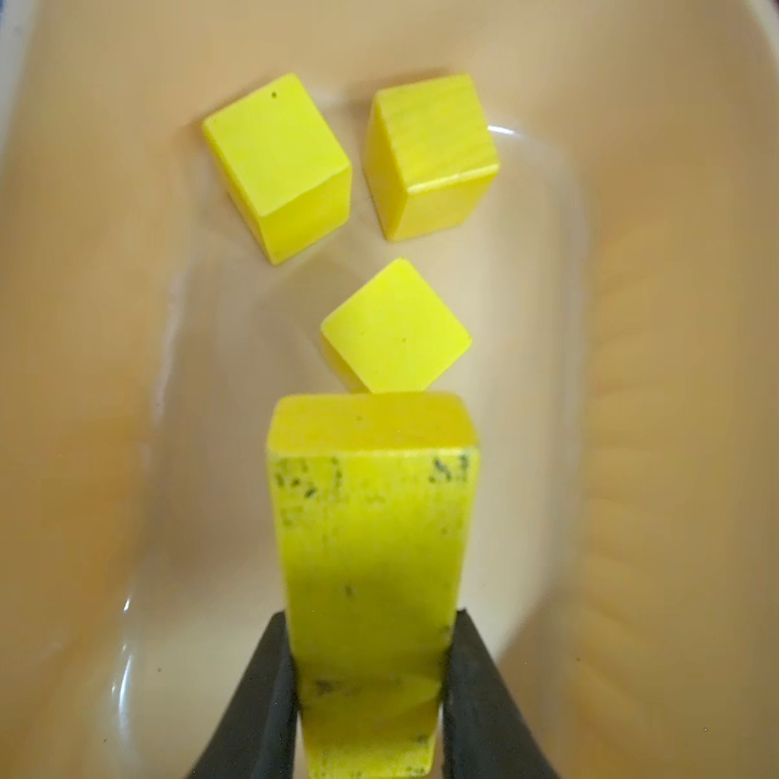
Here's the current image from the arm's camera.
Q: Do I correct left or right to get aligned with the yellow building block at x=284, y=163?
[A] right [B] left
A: [B]
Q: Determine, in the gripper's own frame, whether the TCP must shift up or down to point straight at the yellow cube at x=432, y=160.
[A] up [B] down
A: [A]
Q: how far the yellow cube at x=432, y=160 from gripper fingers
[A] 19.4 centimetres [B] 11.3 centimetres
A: [B]
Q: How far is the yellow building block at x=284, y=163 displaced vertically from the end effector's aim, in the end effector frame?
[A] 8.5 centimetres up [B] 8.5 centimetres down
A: [A]
